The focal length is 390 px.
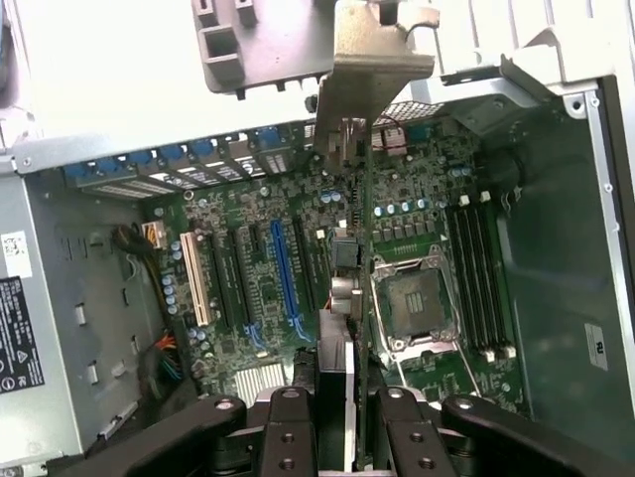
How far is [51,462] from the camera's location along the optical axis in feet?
0.729

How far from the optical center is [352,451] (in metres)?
0.117

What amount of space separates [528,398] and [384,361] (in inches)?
5.67

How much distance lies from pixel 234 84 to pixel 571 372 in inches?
15.00

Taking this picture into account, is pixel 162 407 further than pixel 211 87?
No

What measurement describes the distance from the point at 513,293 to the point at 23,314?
381 mm

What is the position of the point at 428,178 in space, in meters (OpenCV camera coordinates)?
(0.105, -0.061, 0.369)

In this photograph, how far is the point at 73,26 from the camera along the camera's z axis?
0.373 meters

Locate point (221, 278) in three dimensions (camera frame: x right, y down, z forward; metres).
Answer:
(-0.088, 0.033, 0.361)

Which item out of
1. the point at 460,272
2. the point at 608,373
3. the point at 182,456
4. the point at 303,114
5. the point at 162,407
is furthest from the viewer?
the point at 460,272

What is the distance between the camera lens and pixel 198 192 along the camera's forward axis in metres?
0.365

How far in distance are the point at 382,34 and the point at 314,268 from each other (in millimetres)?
286

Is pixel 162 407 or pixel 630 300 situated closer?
pixel 630 300

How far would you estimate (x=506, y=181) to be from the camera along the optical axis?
34.1 centimetres

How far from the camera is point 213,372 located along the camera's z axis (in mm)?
368

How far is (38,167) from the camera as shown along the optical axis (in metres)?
0.214

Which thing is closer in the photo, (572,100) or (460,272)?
(572,100)

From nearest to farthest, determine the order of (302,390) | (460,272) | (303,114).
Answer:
(302,390)
(303,114)
(460,272)

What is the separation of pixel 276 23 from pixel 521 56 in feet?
0.796

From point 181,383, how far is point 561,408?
1.042 ft

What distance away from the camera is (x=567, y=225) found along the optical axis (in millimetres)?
265

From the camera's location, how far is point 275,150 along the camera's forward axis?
259 millimetres

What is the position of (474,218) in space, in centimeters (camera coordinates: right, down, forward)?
(14.9, -2.3, 36.7)
